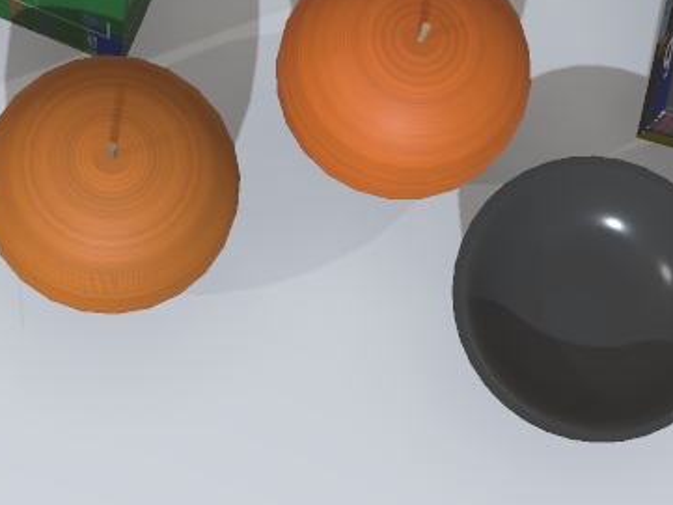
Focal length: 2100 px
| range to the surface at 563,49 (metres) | 0.676 |
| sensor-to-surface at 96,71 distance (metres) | 0.595 |
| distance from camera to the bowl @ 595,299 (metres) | 0.657 |
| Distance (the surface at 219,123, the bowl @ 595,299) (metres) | 0.136 |
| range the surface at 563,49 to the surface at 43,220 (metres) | 0.190 |
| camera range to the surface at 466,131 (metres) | 0.604 |
